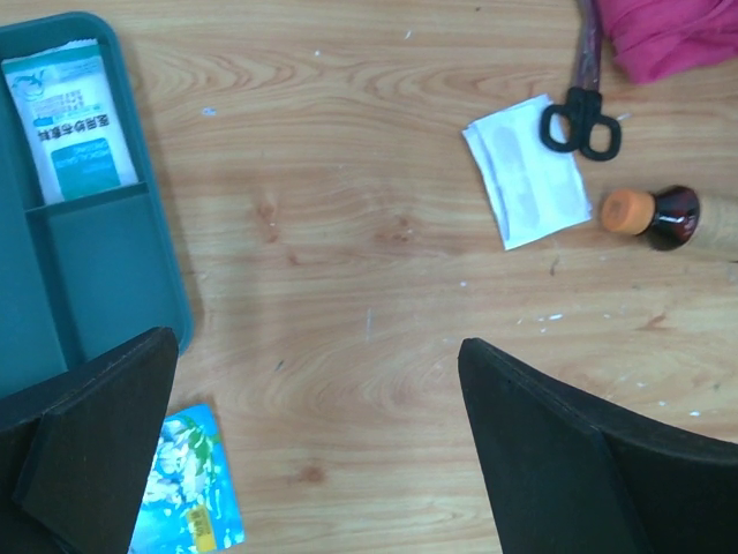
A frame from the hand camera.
<question>Compute the real length of the white packet @ [55, 80]. In inches, please. Answer in JSON.</question>
<answer>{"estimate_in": 3.7}</answer>
<question>How wide must the gripper open to fit around the white packet @ [55, 80]? In inches, please. Answer in JSON.</question>
<answer>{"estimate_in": 2.3}</answer>
<question>Camera distance of the dark-teal tray @ [32, 282]? In inches, please. Answer in JSON.</question>
<answer>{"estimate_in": 12.2}</answer>
<question>what is distance between the dark-teal tray @ [32, 282] and the brown bottle @ [724, 227]
In inches, please. Answer in JSON.</question>
<answer>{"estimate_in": 17.2}</answer>
